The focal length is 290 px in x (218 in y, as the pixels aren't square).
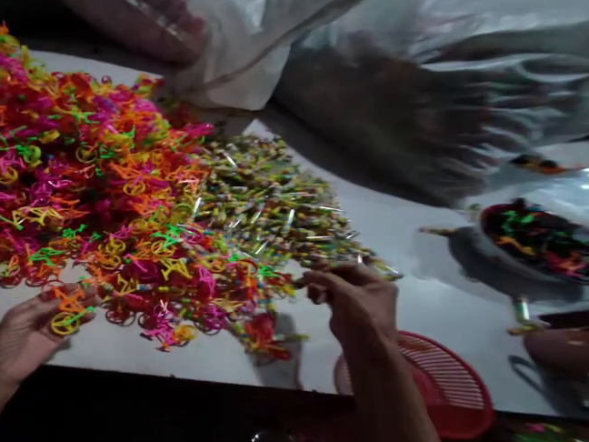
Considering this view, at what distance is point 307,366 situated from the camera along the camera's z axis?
0.429m

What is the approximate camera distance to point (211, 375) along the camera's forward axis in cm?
34.1

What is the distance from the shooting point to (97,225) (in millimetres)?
366

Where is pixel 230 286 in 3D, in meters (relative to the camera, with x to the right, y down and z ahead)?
(-0.073, 0.118, 0.424)

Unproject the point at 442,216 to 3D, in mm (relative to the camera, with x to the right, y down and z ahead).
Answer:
(248, -4, 824)

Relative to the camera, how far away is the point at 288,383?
39.1cm

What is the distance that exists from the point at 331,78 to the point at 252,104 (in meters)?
0.153

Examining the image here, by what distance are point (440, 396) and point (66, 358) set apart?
0.478m

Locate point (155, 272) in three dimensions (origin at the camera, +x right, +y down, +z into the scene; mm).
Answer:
(-147, 81, 333)

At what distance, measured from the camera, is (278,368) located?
394 millimetres

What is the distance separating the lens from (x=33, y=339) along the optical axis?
0.193 meters

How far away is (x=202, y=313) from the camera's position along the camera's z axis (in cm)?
37.7

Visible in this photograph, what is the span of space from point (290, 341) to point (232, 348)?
0.078 m

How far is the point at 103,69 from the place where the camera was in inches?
28.43

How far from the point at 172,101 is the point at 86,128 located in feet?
1.467

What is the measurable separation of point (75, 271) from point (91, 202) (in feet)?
0.464

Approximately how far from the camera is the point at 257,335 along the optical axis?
0.406 metres
